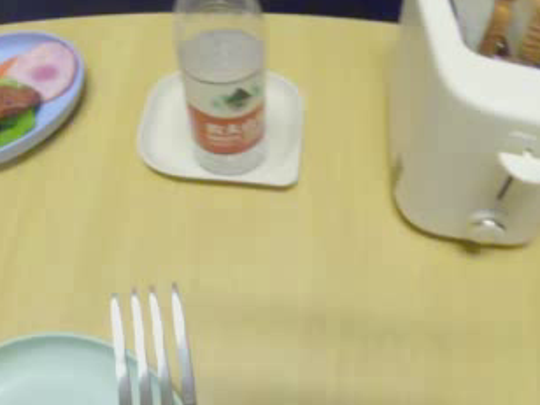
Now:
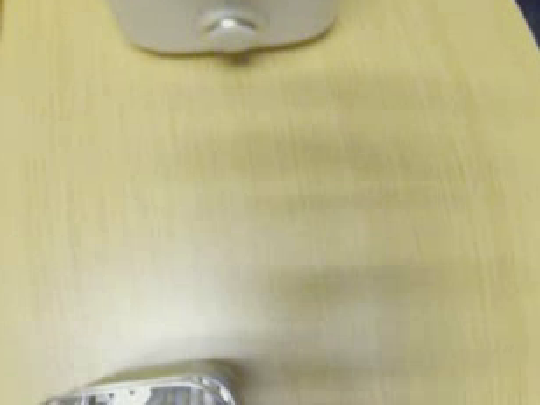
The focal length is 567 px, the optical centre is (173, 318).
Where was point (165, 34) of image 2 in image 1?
[440, 218]
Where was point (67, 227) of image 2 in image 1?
[338, 340]
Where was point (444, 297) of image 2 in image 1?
out of view
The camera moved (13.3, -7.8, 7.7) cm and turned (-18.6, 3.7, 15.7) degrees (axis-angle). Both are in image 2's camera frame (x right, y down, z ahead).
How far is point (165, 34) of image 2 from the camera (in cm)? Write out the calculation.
Same point in image 1: (440, 218)
Lens distortion: too large to triangulate
Estimated depth ≈ 25.9 cm
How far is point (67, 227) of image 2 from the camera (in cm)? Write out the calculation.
Same point in image 1: (338, 340)
Lens distortion: too large to triangulate
Estimated depth ≈ 29.8 cm
